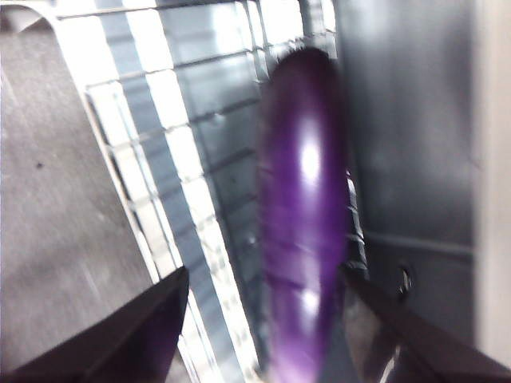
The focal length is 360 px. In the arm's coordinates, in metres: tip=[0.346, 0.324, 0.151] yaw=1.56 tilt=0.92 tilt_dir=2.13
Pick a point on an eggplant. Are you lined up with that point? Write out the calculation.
Eggplant: at (303, 224)
Going straight down, the gripper lands at: (98, 250)
Offset right in the image ≈ 0.032 m
Offset up in the image ≈ 0.017 m
Image right, in the arm's axes = (cos(yaw), sin(yaw)) = (cos(1.56), sin(1.56)) = (0.011, 1.000)
Image up, in the arm's axes = (-sin(yaw), cos(yaw)) = (-1.000, 0.011)
Move = offset right * image right + offset up * image up = 0.032 * (0.011, 1.000) + 0.017 * (-1.000, 0.011) = (-0.017, 0.032) m
New position = tip + move = (0.346, 0.324) + (-0.017, 0.032) = (0.329, 0.356) m
Length of the move = sqrt((-0.017)^2 + 0.032^2) = 0.036 m
Lined up (within 0.02 m)? 0.036 >= 0.02, so no
